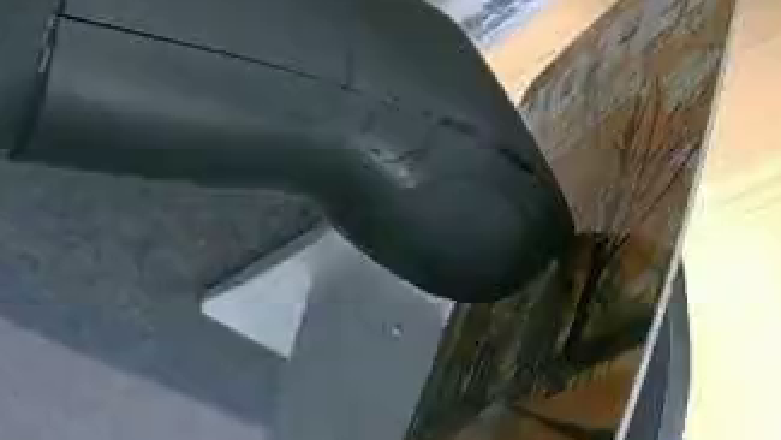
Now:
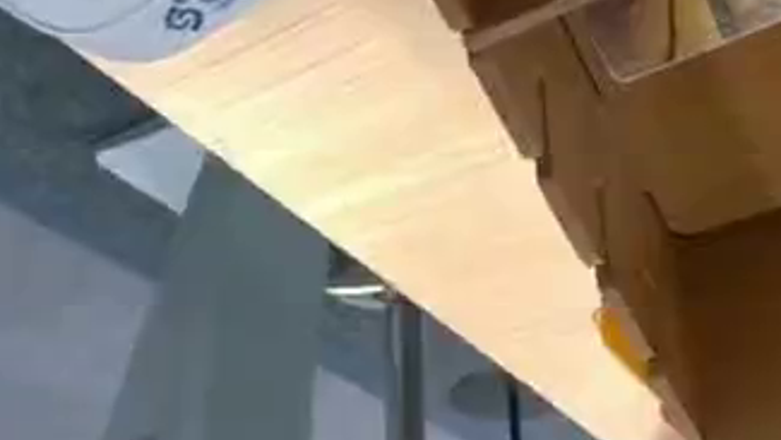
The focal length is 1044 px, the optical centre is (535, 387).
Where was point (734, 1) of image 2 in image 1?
out of view
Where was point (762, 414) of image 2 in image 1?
out of view
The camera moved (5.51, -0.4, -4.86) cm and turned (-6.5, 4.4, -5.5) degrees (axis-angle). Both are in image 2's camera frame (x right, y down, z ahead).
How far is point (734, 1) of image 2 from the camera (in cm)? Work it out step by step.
In image 1: out of view, so can't triangulate
Depth ≈ 20.3 cm
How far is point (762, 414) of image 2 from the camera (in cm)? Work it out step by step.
In image 1: out of view, so can't triangulate
Depth ≈ 22.6 cm
